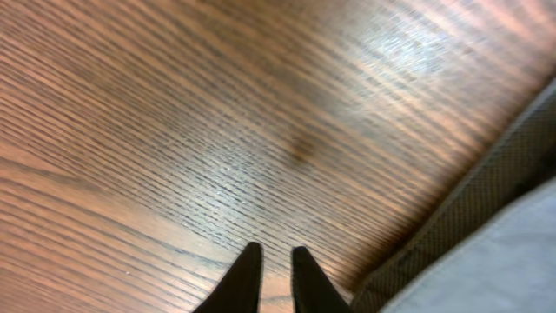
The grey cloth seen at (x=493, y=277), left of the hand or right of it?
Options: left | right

right

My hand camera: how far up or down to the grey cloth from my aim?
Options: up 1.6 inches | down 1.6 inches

down 1.6 inches

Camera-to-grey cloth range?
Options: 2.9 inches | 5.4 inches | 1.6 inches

5.4 inches

